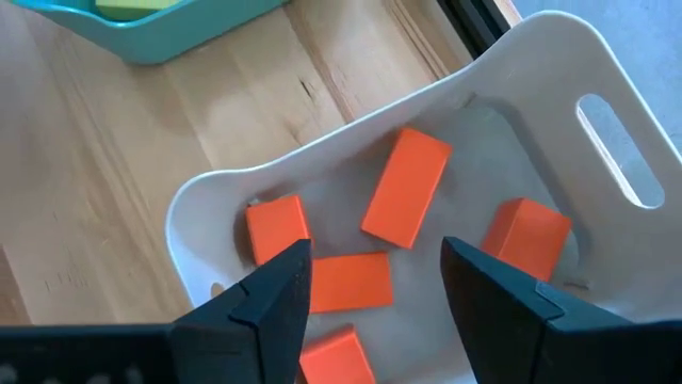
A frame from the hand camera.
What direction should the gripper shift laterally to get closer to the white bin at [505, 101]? right
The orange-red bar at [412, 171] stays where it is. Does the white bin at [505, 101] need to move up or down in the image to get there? down
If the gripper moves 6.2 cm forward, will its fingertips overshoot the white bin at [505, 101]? no
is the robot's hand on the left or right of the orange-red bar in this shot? left
